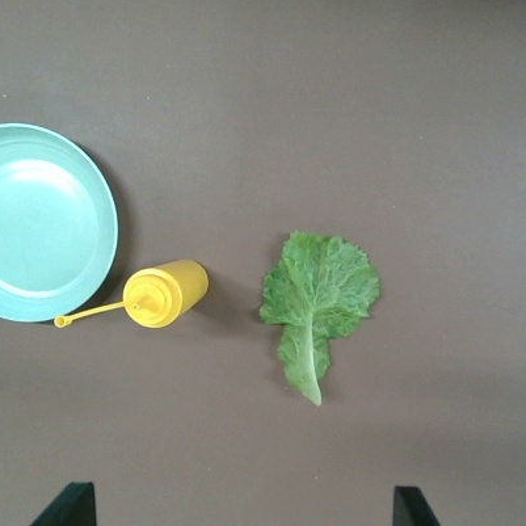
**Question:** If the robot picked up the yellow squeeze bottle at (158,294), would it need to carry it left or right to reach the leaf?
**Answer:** Right

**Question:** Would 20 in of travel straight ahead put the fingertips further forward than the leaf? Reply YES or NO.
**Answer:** YES

